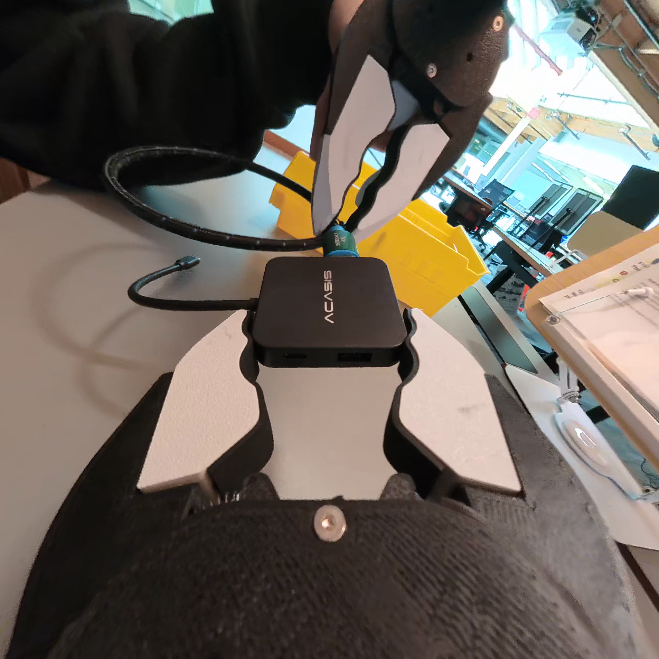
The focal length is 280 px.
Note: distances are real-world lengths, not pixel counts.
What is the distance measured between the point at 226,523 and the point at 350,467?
0.539ft

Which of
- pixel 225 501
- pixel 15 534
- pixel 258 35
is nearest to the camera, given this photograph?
pixel 225 501

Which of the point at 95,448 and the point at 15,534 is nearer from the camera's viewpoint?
the point at 15,534

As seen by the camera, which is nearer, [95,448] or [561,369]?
[95,448]

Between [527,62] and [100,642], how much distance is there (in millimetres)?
7332

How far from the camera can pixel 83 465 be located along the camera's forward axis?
132mm

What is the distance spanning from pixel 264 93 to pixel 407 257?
0.235m

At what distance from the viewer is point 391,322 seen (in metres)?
0.112

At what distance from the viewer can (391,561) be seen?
1.78 inches

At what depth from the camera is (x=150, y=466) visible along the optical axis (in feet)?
0.205

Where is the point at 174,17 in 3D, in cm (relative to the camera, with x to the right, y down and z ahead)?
(-213.3, -427.1, 381.3)

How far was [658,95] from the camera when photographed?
13.830ft

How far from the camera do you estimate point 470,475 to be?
0.061 metres

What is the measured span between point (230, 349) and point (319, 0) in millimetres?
231

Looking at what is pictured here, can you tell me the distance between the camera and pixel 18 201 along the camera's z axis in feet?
0.701

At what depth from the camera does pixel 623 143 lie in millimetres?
4942

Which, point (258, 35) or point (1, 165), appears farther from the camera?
point (1, 165)

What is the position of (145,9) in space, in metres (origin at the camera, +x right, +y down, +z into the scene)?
(-2.399, -4.156, 3.613)

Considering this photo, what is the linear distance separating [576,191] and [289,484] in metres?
3.189

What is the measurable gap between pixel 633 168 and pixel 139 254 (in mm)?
2222

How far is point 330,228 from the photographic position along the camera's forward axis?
0.175 metres

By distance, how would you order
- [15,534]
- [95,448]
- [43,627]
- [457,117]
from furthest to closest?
[457,117] → [95,448] → [15,534] → [43,627]

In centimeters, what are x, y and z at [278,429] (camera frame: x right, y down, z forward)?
(-3.5, 6.9, 19.0)
